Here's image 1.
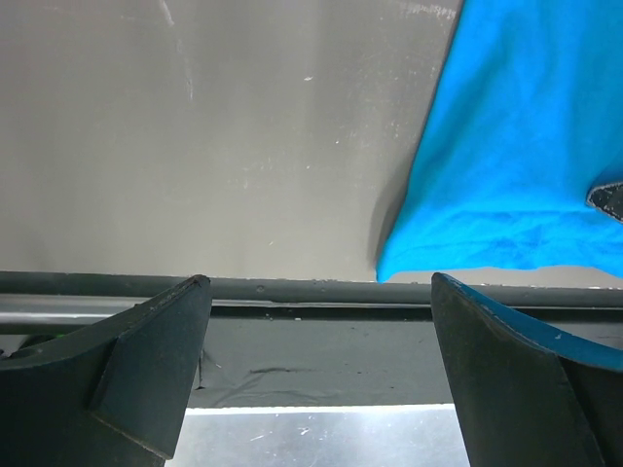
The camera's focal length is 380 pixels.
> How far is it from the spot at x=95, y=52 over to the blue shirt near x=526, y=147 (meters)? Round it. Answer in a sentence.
I get 0.24 metres.
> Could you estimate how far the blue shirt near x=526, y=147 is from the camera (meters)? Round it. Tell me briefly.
Roughly 0.22 metres from the viewpoint.
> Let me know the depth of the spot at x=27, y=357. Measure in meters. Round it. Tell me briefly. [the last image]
About 0.07 metres.
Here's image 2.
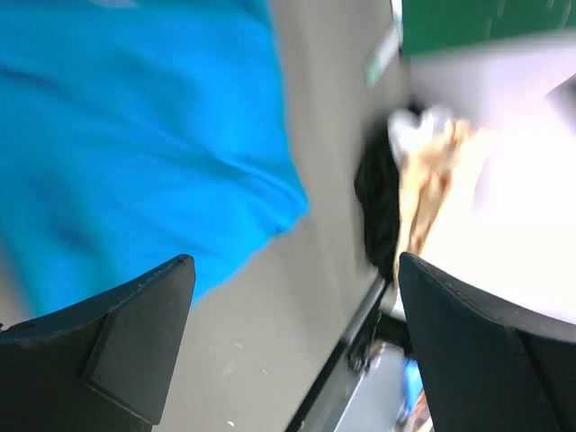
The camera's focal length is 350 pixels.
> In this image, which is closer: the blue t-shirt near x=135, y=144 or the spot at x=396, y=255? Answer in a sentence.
That would be the blue t-shirt near x=135, y=144.
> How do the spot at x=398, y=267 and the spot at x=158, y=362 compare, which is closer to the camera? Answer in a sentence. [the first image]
The spot at x=158, y=362 is closest.
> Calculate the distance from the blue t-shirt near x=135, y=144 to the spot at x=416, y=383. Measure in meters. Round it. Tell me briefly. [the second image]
Straight line: 1.06 metres.
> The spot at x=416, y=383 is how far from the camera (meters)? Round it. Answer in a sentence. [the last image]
It's 1.01 metres away.
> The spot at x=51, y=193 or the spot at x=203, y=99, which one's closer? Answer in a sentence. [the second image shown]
The nearer one is the spot at x=51, y=193.
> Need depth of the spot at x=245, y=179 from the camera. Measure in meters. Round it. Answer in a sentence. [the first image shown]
I'd say 0.24 metres.
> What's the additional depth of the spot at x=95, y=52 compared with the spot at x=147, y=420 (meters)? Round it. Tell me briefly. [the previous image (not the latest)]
0.09 metres behind.
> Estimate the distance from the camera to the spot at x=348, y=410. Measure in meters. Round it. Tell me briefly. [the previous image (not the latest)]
0.38 metres, roughly.
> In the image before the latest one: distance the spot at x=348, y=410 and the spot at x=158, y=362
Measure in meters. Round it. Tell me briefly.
Just about 0.32 metres.
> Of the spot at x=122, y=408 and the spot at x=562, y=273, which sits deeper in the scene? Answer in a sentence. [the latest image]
The spot at x=562, y=273 is farther.
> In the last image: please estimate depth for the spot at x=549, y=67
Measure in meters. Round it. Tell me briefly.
About 0.55 metres.
